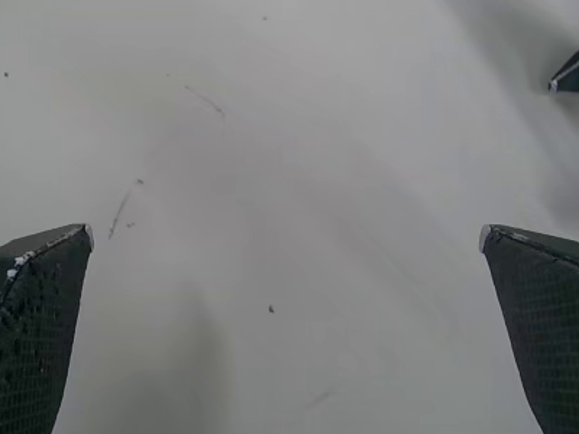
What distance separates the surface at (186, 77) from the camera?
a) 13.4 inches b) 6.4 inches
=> b
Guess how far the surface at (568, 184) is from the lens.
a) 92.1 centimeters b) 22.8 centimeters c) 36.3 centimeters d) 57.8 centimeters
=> b
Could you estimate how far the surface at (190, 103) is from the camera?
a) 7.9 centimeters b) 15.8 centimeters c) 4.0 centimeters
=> b
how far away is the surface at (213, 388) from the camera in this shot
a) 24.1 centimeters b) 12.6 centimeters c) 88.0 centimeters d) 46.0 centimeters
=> b
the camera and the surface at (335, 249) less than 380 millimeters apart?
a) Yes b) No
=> a
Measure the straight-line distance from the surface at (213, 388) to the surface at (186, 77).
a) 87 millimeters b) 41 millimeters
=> a
